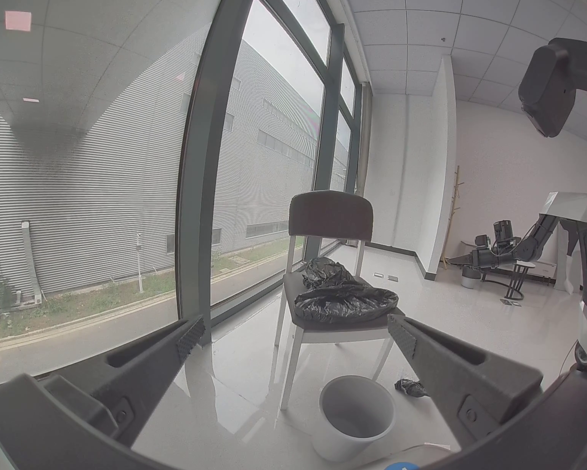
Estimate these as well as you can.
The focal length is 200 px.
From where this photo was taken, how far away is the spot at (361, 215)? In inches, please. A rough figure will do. 34 inches.
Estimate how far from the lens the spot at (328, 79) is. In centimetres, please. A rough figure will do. 176 centimetres.
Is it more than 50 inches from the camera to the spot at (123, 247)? No.
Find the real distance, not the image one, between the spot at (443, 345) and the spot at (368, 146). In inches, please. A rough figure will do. 140 inches.
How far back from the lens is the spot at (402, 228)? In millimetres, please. 3195 millimetres.
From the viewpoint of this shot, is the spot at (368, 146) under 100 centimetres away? No.
